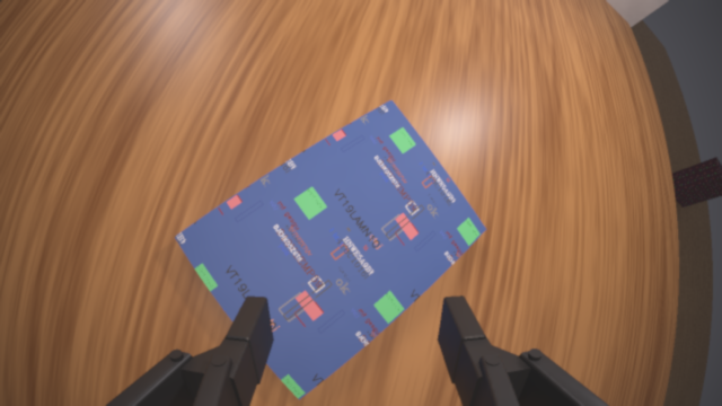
Tell me whether the book at (335, 243) is left or right of the end effector. left
Is the book at (335, 243) still farther away than 1 inch along the line the tool tip is pointing? Answer yes or no. yes
Please give the horizontal and the vertical move that line up the jaws with the spot at (434, 181). 2.3 inches right / 1.3 inches up
hmm, the spot at (478, 281)... left of my hand or right? right
wrist cam: the book at (335, 243) above or below the jaws' center line, how far 0.1 inches up
Is the spot at (332, 206) leftward or rightward of the gripper? left
Please estimate how far the spot at (478, 281) lies ahead of the gripper tips along its pointing axis. around 4.1 inches
